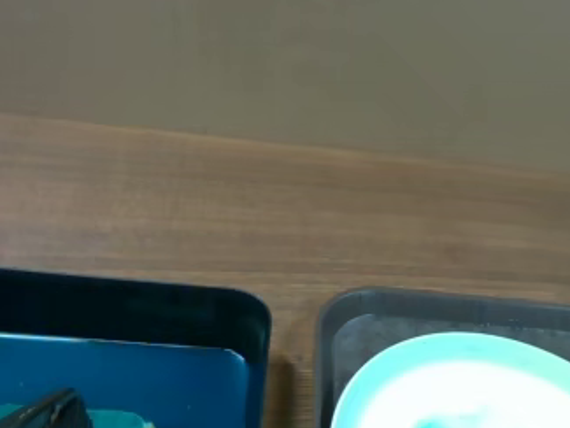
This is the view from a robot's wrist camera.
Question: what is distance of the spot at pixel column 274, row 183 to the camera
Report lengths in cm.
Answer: ~53.1 cm.

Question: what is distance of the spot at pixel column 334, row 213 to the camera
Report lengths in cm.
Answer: ~49.8 cm.

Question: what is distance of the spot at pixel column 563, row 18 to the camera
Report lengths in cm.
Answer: ~54.1 cm.

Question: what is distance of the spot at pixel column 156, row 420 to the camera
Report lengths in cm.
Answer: ~29.4 cm.

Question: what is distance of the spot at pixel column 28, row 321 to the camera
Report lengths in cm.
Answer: ~32.9 cm.

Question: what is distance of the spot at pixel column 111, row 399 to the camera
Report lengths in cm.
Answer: ~30.4 cm.

